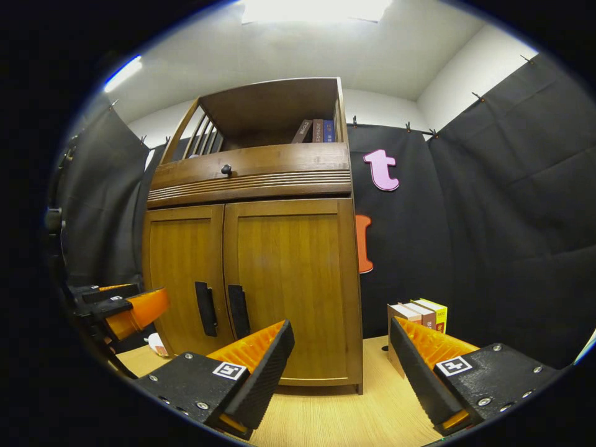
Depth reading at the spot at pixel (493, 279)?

54.0 centimeters.

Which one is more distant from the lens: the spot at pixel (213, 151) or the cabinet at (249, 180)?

The spot at pixel (213, 151).

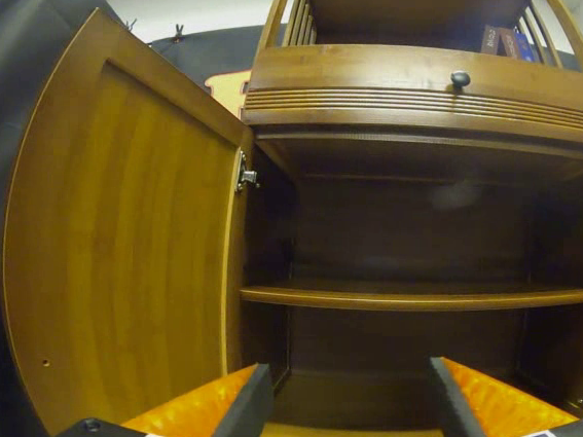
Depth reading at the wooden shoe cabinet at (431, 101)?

37.5 centimeters.

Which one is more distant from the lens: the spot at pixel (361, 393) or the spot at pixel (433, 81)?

The spot at pixel (361, 393).

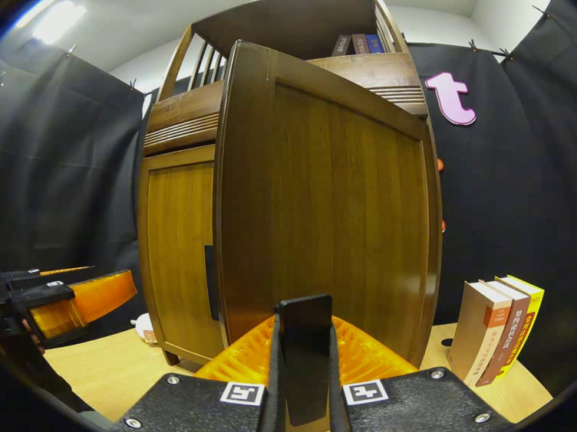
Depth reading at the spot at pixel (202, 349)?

45.7 centimeters.

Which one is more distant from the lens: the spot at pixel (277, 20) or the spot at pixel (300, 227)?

The spot at pixel (277, 20).

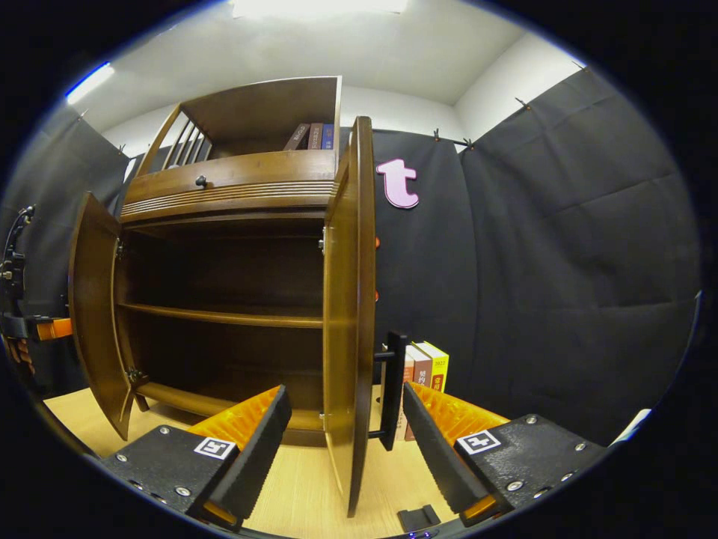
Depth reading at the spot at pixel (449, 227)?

101.8 centimeters.

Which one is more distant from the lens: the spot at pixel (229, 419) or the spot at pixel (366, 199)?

The spot at pixel (366, 199).

